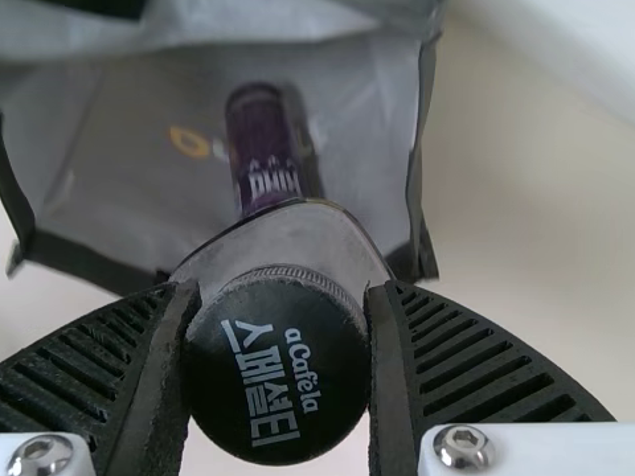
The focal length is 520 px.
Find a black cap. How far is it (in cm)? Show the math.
Pixel: (279, 360)
Endpoints: (277, 266), (277, 464)
Span in the image = 464 - 266 = 198 px
Actual span ≈ 4.0 cm
Distance from the camera = focal length × actual span / span in the image = 520 × 4.0 / 198 = 10.5 cm
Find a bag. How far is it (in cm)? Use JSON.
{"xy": [282, 23], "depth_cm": 25.4}
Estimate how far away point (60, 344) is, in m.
0.091
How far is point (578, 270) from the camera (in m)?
0.400
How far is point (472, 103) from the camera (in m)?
0.473
